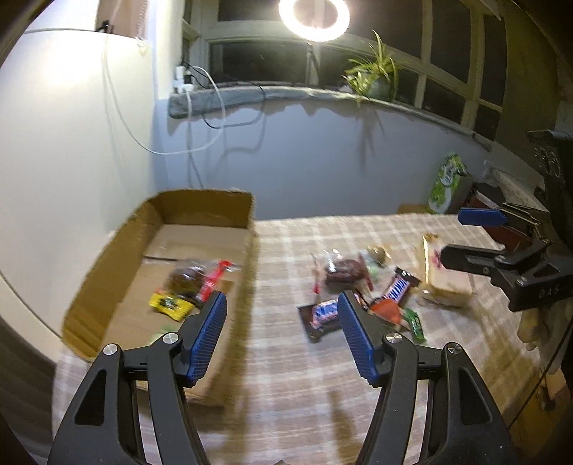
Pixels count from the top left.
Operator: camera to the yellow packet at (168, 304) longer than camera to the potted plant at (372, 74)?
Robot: no
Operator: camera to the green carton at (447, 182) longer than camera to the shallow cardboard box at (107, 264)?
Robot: yes
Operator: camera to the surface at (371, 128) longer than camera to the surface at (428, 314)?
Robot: yes
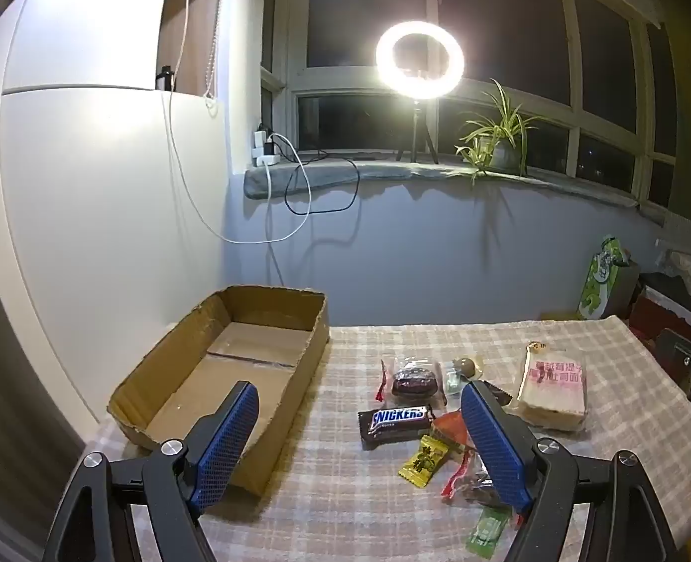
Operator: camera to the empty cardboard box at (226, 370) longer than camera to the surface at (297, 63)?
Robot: no
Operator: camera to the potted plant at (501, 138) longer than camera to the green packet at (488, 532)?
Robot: yes
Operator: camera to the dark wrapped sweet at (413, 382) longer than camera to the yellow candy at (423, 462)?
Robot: yes
